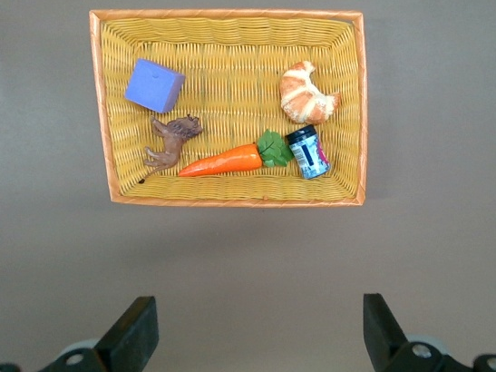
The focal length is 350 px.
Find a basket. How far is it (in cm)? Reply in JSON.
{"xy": [233, 54], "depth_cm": 55.9}
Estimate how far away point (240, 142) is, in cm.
58.0
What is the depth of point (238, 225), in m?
0.600
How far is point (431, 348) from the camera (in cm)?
10.3
